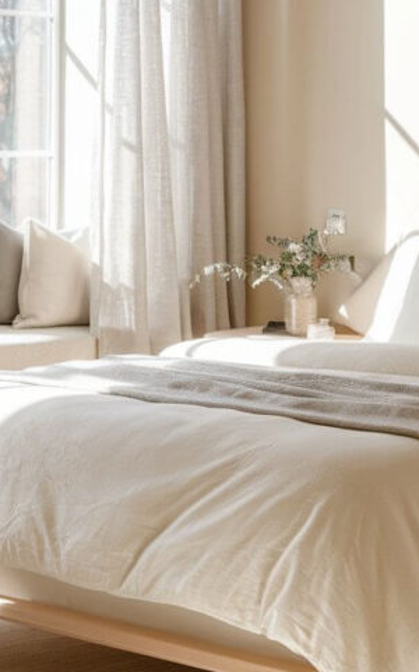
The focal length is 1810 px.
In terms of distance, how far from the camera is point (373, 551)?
358cm

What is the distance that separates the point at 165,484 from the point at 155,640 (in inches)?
13.3

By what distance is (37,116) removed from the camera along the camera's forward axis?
7.26 metres

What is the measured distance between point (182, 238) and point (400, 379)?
8.28ft

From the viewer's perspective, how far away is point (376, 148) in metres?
6.77

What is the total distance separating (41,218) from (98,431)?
3.26m

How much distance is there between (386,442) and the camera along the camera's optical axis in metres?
3.86

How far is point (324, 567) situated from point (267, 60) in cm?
388

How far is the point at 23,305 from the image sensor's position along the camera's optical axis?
683 centimetres

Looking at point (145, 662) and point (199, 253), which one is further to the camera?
point (199, 253)

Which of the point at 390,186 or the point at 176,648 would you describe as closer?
the point at 176,648

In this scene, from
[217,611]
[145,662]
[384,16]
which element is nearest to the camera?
[217,611]

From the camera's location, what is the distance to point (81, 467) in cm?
409

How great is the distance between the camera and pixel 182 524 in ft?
12.7

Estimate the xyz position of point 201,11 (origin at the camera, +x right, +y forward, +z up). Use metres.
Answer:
(-0.03, 7.04, 1.27)

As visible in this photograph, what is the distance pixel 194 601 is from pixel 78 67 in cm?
386

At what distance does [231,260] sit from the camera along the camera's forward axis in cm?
724

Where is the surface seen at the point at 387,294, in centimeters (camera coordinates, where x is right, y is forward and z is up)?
(57, 585, 14)

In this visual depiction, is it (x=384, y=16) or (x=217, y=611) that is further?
(x=384, y=16)

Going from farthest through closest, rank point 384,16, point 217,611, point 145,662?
point 384,16 → point 145,662 → point 217,611

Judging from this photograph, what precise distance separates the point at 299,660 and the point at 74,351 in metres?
3.13

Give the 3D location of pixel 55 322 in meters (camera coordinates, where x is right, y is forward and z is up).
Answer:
(-0.59, 6.86, 0.05)

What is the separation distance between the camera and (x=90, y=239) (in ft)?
23.2
